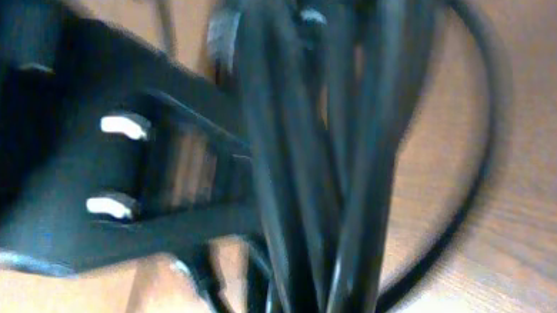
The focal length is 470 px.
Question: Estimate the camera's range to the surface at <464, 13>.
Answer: The camera is separated from the surface at <464, 13> by 30.3 cm.

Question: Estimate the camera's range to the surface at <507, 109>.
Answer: The camera is separated from the surface at <507, 109> by 25.5 cm.

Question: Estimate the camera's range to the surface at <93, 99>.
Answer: The camera is separated from the surface at <93, 99> by 12.7 cm.

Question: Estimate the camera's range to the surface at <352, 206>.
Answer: The camera is separated from the surface at <352, 206> by 7.9 cm.

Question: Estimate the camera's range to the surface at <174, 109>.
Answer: The camera is separated from the surface at <174, 109> by 13.6 cm.

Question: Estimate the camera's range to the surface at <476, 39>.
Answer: The camera is separated from the surface at <476, 39> by 28.8 cm.

